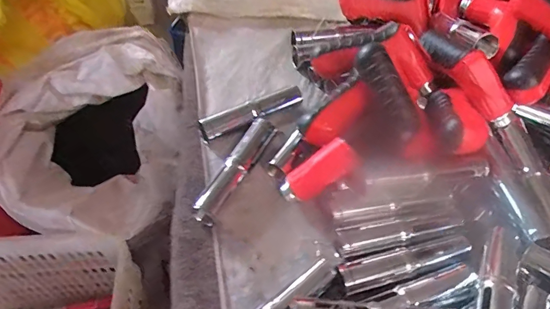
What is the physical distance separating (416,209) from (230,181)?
7.15 inches

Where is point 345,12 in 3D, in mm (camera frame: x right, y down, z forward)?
(97, -196, 533)

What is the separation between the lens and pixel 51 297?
0.865 meters

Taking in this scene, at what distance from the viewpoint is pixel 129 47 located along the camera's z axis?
2.140 ft

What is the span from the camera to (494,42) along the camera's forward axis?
41.4cm

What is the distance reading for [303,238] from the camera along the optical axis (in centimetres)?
36.5

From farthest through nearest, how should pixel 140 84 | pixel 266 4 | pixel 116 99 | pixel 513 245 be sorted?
pixel 116 99 → pixel 140 84 → pixel 266 4 → pixel 513 245

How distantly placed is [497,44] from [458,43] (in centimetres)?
5.1

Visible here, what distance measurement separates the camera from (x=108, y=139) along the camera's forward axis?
0.792 metres

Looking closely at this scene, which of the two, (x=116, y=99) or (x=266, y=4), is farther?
(x=116, y=99)

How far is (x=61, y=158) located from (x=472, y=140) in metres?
0.689

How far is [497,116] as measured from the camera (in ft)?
1.283

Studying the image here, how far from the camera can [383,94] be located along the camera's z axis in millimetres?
375

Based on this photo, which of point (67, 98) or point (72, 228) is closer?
point (72, 228)

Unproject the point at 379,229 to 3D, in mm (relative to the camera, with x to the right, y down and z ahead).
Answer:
(97, 69, 356)

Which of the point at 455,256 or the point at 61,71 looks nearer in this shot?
the point at 455,256

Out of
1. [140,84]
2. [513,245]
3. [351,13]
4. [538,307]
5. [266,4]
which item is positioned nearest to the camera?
[538,307]

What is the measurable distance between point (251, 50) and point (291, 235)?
0.271 meters

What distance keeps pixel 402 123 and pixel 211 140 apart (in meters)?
0.198

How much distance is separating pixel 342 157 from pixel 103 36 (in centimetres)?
55.9

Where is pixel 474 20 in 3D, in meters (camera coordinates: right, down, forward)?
(0.262, -0.176, 0.505)

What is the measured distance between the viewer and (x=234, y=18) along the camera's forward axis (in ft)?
1.849

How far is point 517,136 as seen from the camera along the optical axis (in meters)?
0.397
